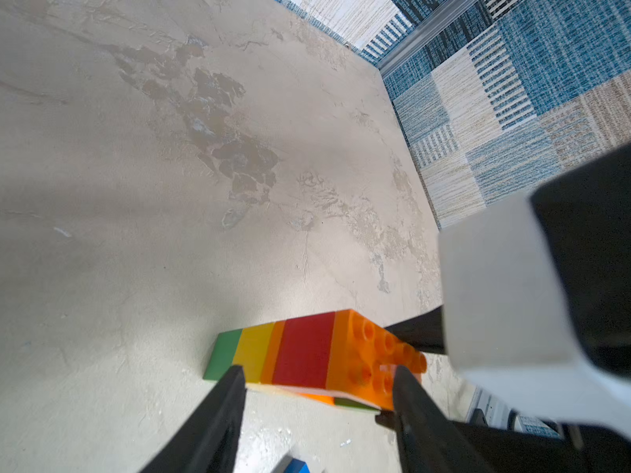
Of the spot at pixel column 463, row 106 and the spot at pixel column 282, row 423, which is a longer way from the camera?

the spot at pixel column 463, row 106

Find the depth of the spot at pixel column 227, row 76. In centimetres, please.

about 29 centimetres

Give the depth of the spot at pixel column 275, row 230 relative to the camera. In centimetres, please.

about 28 centimetres

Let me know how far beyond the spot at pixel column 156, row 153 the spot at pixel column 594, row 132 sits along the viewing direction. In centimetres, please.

about 25 centimetres

